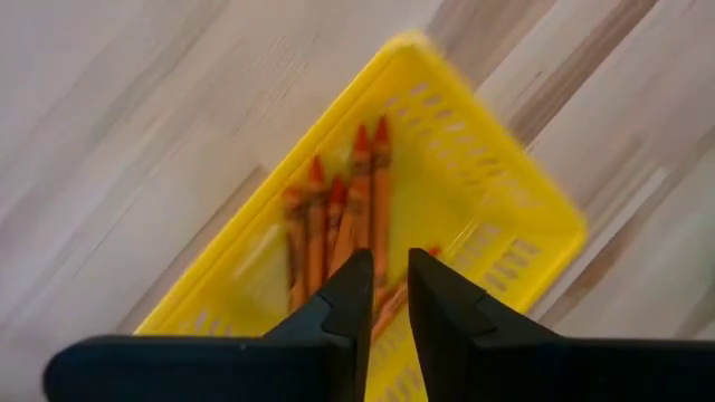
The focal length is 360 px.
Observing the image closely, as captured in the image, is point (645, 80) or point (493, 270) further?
point (645, 80)

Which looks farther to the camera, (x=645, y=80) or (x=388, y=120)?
(x=645, y=80)

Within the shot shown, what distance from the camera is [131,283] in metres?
0.167

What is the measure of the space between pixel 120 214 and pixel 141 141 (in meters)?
0.035

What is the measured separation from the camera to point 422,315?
0.279ft

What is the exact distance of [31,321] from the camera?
6.34 inches

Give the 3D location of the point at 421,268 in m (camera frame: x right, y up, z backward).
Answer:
(0.015, -0.016, -0.088)

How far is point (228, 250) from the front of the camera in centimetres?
12.0

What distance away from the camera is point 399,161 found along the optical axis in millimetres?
182

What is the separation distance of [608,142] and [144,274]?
25.9 cm

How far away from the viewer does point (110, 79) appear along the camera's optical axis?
0.149 m

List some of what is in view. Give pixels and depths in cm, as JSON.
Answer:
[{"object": "yellow tray", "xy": [491, 191], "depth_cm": 16.9}]

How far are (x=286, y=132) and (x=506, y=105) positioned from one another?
0.116 metres

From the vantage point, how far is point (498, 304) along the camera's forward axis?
0.070m

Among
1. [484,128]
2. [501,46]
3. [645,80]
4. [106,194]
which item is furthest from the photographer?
[645,80]

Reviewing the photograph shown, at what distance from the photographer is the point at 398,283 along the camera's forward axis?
193 millimetres

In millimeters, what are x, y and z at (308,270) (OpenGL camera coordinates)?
(-25, -33, -177)

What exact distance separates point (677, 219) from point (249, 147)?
0.269 metres
